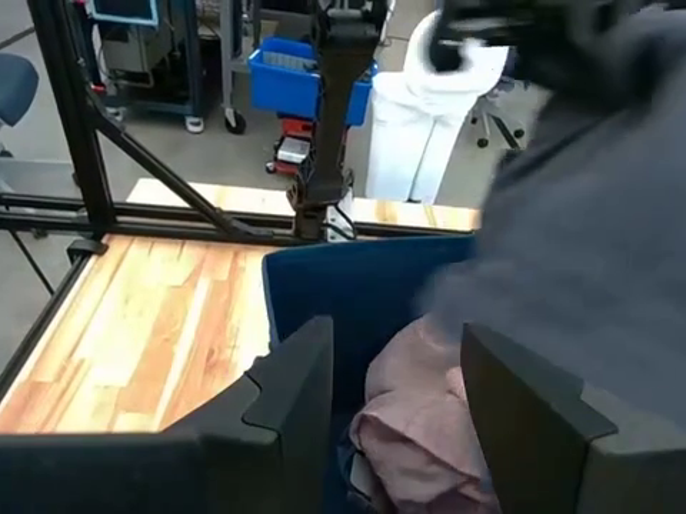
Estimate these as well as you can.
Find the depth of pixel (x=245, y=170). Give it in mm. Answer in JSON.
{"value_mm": 2345}
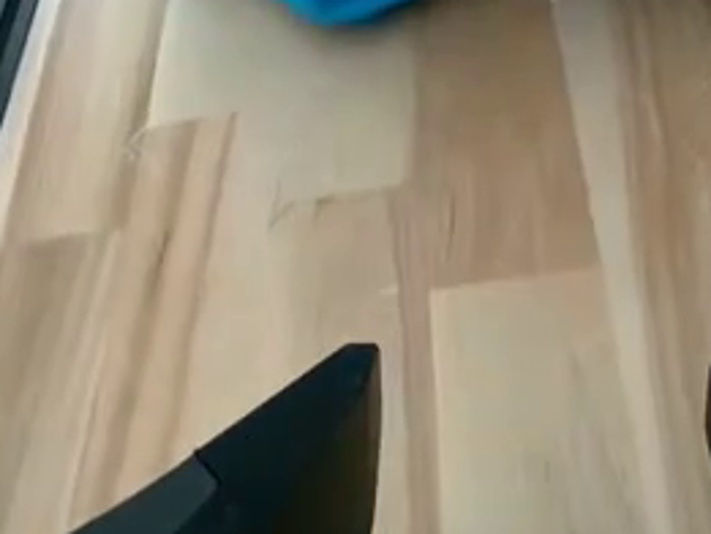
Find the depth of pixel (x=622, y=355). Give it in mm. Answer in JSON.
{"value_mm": 198}
